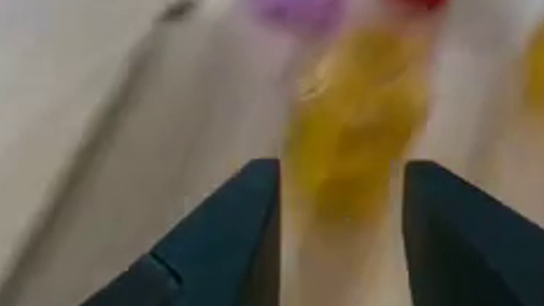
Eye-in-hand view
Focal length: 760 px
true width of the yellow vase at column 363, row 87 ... 0.054 m
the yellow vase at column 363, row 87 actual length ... 0.098 m
